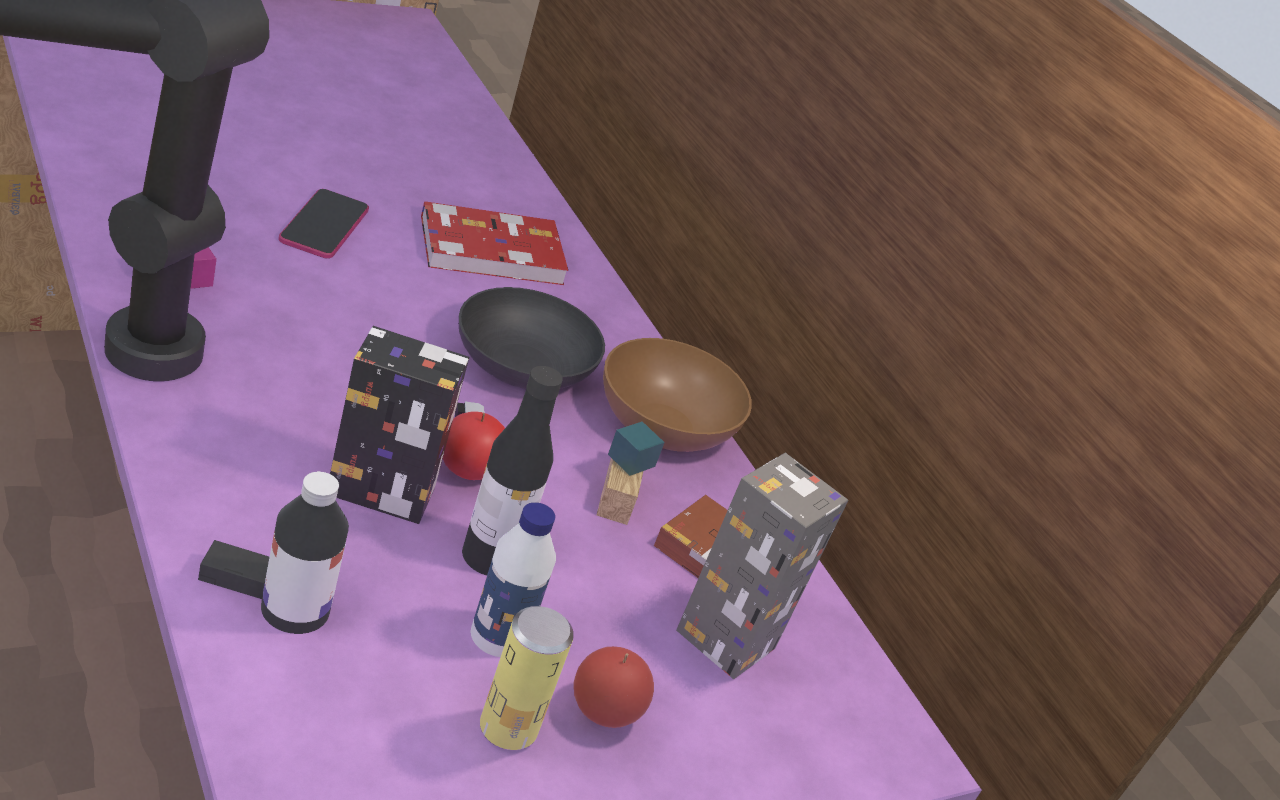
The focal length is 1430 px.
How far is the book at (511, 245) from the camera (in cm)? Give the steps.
Real span: about 18.5 cm
Endpoints: (424, 234), (563, 252)
Span in pixels = sqrt((563 - 424)^2 + (252 - 234)^2) = 140 px
Depth = focal length * real span / span in pixels = 1430 * 18.5 / 140 = 189.0 cm
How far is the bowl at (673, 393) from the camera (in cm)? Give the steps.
Real span: about 17.6 cm
Endpoints: (608, 356), (737, 430)
Span in pixels = sqrt((737 - 608)^2 + (430 - 356)^2) = 149 px
Depth = focal length * real span / span in pixels = 1430 * 17.6 / 149 = 168.9 cm
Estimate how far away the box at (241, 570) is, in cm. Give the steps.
Real span: about 5.8 cm
Endpoints: (203, 559), (265, 577)
Span in pixels = sqrt((265 - 203)^2 + (577 - 559)^2) = 65 px
Depth = focal length * real span / span in pixels = 1430 * 5.8 / 65 = 127.6 cm
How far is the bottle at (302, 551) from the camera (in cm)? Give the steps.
Real span: about 6.0 cm
Endpoints: (272, 545), (341, 559)
Span in pixels = sqrt((341 - 272)^2 + (559 - 545)^2) = 70 px
Depth = focal length * real span / span in pixels = 1430 * 6.0 / 70 = 122.6 cm
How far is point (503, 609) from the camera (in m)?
1.299
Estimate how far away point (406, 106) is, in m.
2.153
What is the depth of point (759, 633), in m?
1.369
